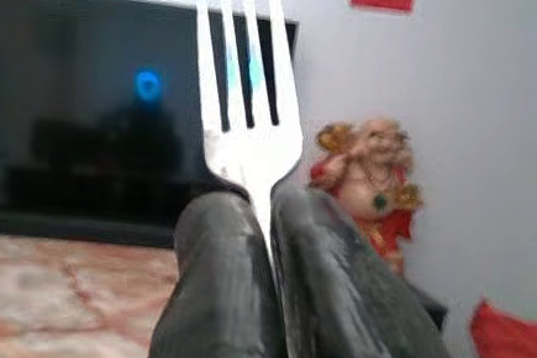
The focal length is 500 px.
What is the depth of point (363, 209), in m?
1.230
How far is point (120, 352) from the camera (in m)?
0.484
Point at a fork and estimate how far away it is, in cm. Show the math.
Location: (253, 157)
Edge pixels: (204, 134), (300, 126)
Size in the image = sqrt((300 - 204)^2 + (134 - 126)^2) = 96 px
Real size ≈ 2.2 cm
Depth = focal length * real size / size in the image = 500 * 2.2 / 96 = 11.5 cm
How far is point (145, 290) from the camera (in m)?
0.668
